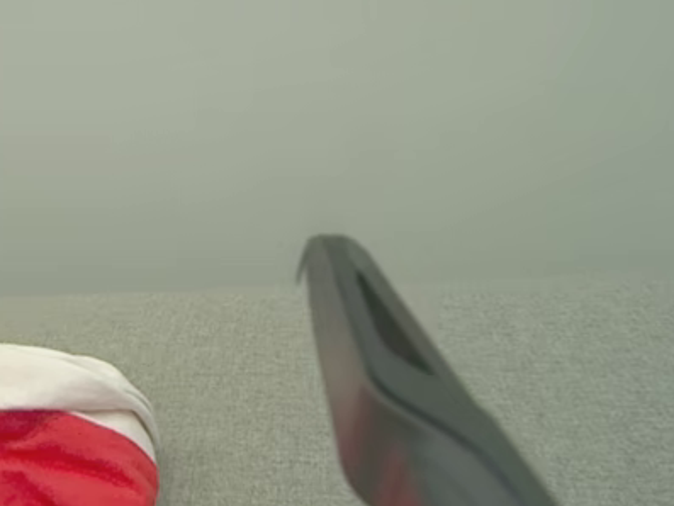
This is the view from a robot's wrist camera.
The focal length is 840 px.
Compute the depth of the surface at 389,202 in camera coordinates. ~72.5 centimeters
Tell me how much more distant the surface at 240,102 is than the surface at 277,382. ~29.8 centimeters
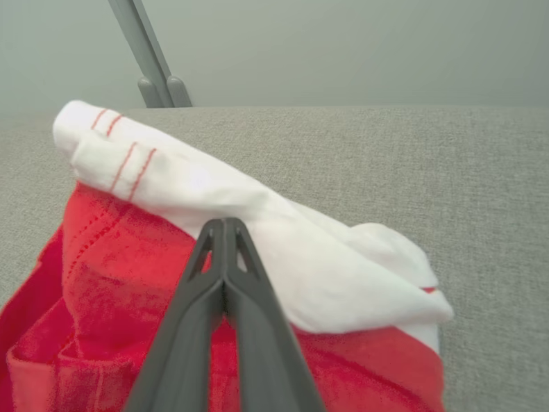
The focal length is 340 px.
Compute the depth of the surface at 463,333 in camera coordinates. ~15.1 centimeters
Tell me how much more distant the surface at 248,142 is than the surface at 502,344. ~11.8 centimeters
